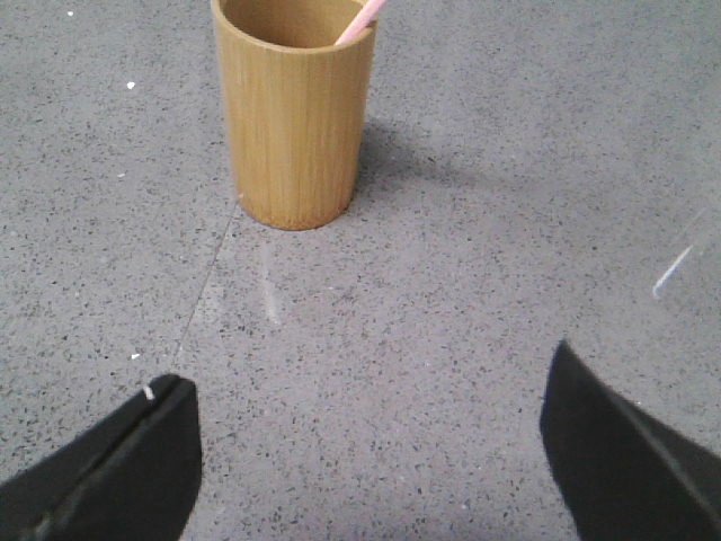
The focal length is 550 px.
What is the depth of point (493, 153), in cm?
41.7
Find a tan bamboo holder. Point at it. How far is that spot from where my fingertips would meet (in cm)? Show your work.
Where the fingertips would meet: pixel (371, 409), depth ≈ 11.7 cm
Tan bamboo holder: pixel (294, 87), depth ≈ 26.6 cm
Forward = object depth - fingertip depth = 26.6 - 11.7 = 14.9 cm
Right of the fingertips ≈ -3.3 cm
Down from the fingertips ≈ -11.3 cm
Total distance = √(forward² + right² + down²) = √(14.9² + (-3.3)² + (-11.3)²) = 19.0 cm
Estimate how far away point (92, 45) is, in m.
0.447
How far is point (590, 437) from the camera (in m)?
0.093
